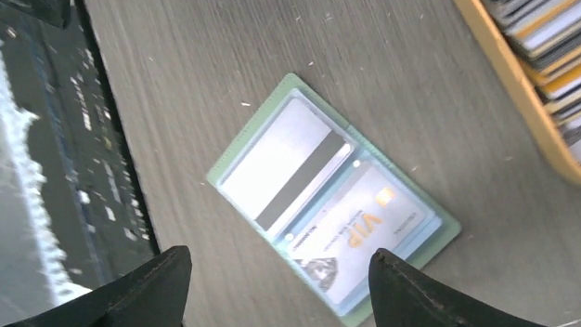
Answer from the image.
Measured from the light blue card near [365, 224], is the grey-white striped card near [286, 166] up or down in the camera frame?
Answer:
Up
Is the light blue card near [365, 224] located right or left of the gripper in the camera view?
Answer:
Right
